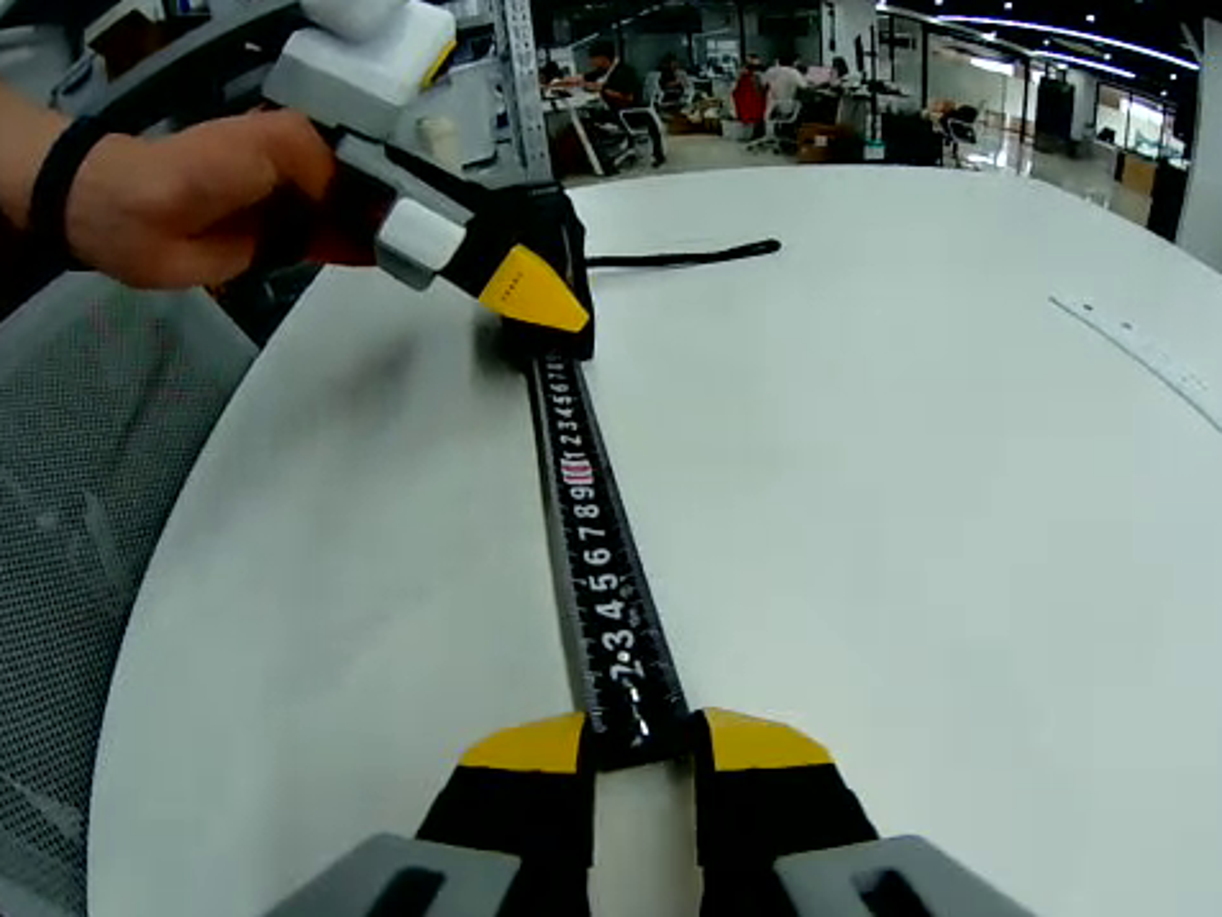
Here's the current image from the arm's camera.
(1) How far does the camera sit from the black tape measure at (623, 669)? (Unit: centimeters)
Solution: 12.3
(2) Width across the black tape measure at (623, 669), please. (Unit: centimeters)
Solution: 2.5
